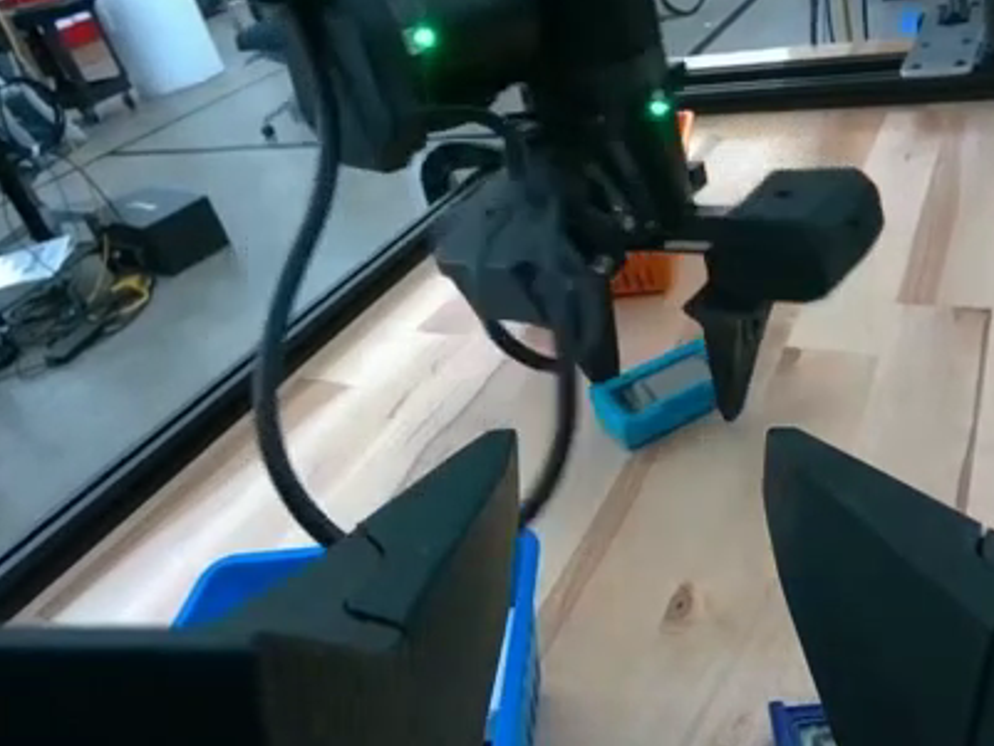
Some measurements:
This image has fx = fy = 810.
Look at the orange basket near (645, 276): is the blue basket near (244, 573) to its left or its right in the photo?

left

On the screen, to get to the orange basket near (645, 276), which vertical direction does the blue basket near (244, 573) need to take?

up

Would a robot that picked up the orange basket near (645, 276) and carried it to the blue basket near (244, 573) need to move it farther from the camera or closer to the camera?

closer

